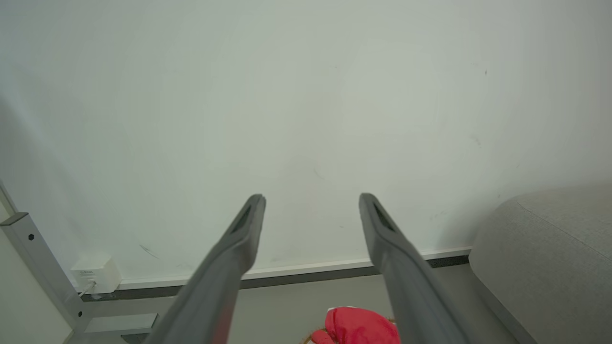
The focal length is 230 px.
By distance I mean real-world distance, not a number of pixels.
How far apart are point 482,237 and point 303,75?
0.595 meters

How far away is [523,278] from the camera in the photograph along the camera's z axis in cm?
46.9

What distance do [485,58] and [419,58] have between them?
6.38 inches

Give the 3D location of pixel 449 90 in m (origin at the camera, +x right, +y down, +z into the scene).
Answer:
(0.333, -0.215, 0.535)

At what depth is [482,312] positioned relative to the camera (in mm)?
613

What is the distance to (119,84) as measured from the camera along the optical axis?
18.04 inches

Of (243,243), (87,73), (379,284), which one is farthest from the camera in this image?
(379,284)

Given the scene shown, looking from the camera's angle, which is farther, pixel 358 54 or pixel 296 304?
pixel 296 304

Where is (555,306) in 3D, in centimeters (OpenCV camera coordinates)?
(46.1, 22.9, 40.1)

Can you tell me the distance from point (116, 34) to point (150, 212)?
39.2 cm

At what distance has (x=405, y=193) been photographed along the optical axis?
638 mm

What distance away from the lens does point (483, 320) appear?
0.595 metres

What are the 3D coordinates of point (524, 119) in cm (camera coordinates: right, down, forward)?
(56.7, -16.6, 58.4)

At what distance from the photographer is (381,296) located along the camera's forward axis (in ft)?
2.226

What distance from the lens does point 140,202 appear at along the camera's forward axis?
0.564 m

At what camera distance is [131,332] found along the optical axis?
521mm

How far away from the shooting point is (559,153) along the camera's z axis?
639mm

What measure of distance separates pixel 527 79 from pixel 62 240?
1.255m

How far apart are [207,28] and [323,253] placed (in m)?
0.619

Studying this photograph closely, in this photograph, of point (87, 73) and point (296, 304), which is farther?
point (296, 304)

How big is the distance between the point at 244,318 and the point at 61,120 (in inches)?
25.06

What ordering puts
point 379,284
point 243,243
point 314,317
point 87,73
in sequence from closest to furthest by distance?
point 243,243 → point 87,73 → point 314,317 → point 379,284
